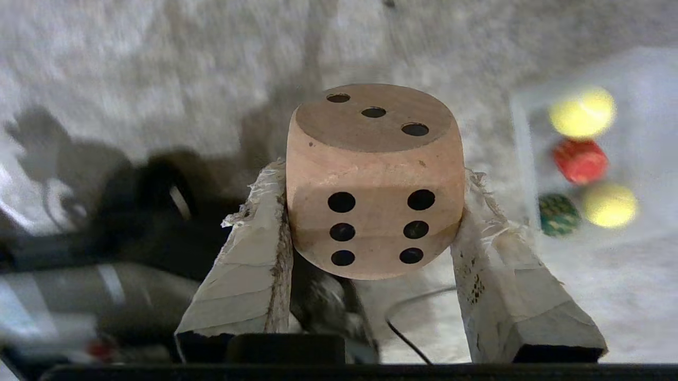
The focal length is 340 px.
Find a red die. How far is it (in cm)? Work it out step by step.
Pixel: (580, 157)
Opposite edges: (565, 140), (595, 180)
Apparent size = sqrt((595 - 565)^2 + (180 - 140)^2) = 50 px
Physical size: about 6.4 cm
Distance from the camera = focal length * physical size / apparent size = 340 * 6.4 / 50 = 43.5 cm
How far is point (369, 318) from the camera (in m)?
0.719
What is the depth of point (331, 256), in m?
0.155
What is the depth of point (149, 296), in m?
0.318
